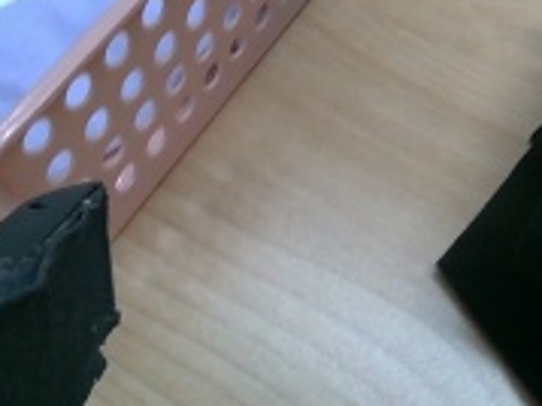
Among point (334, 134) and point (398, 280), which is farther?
point (334, 134)

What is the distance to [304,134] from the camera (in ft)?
0.766

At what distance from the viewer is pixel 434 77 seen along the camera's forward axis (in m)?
0.238

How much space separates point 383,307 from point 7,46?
6.49 inches

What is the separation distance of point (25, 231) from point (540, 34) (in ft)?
0.714

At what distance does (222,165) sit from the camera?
0.760ft

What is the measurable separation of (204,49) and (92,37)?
0.059 metres

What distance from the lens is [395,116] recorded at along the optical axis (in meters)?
0.233

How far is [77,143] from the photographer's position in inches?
6.90

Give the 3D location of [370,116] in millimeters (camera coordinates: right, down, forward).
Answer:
(36, -31, 234)

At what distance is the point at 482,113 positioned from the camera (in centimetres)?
22.9

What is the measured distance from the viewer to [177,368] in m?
0.203

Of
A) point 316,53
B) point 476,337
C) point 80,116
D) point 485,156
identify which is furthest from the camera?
point 316,53

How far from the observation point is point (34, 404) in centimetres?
7.6

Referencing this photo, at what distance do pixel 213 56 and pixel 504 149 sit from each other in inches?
4.10

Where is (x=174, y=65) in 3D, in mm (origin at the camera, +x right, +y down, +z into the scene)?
(-29, -41, 197)

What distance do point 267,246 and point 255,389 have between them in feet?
0.149

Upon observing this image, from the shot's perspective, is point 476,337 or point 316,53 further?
point 316,53

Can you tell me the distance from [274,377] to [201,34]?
106 millimetres

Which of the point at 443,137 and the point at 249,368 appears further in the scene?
the point at 443,137

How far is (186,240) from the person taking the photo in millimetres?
220

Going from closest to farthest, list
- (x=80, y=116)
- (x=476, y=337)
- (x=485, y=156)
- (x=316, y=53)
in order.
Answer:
1. (x=80, y=116)
2. (x=476, y=337)
3. (x=485, y=156)
4. (x=316, y=53)

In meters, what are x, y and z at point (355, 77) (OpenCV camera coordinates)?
(0.032, -0.047, 0.242)
